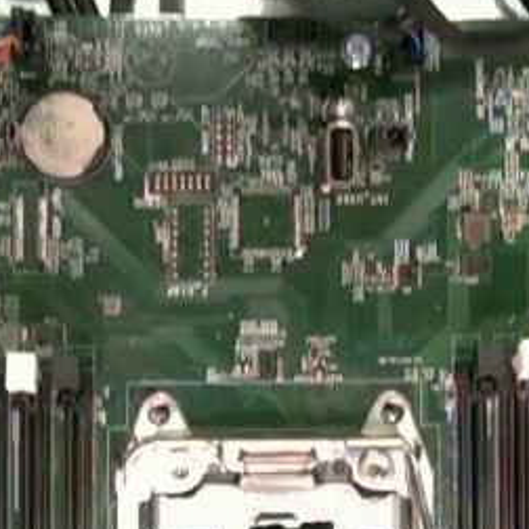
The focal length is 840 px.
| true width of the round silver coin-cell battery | 22 millimeters |
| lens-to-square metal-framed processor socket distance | 197 millimeters |
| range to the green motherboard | 205 millimeters |
